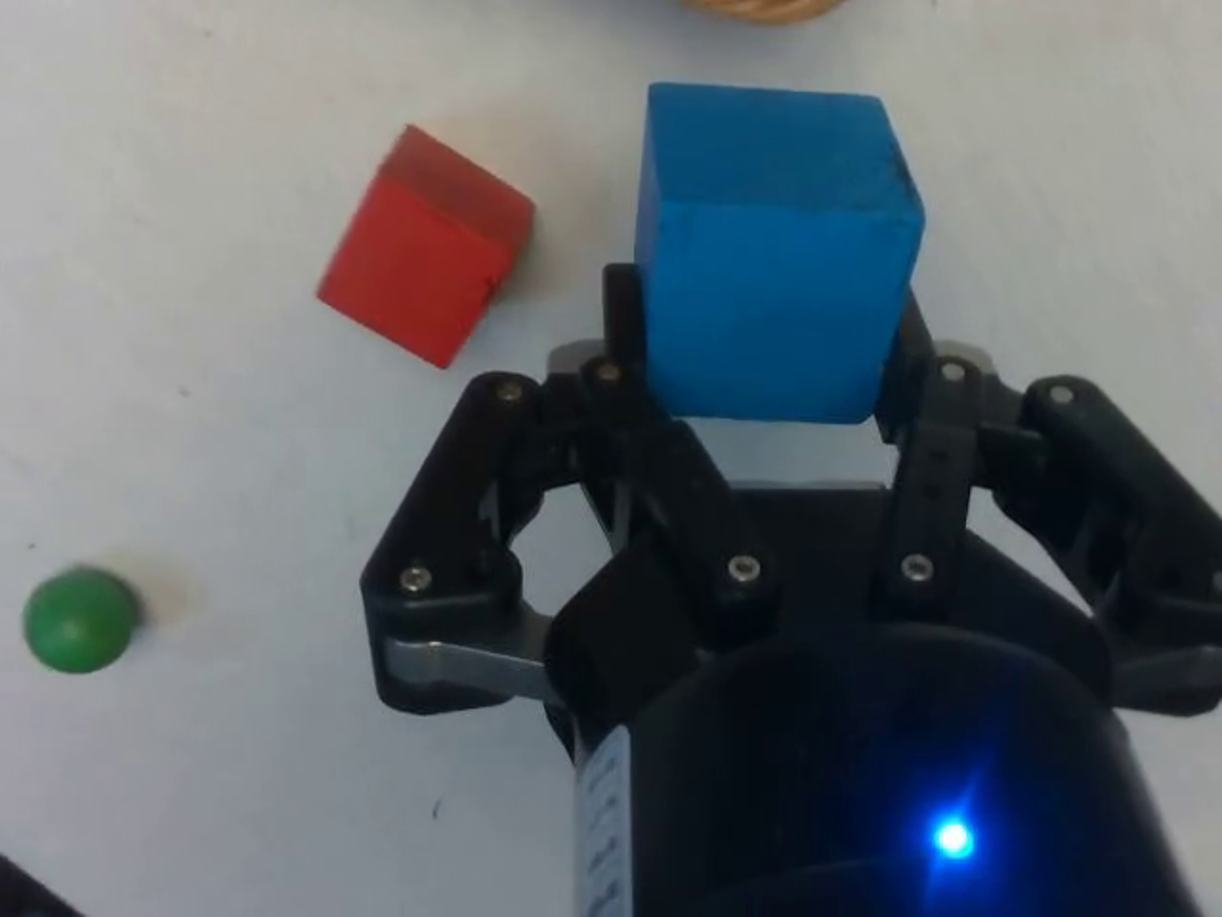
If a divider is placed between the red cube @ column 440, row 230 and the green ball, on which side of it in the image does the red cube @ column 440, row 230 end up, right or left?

Right.

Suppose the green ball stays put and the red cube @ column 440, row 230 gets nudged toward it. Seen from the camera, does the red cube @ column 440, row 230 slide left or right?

Left.

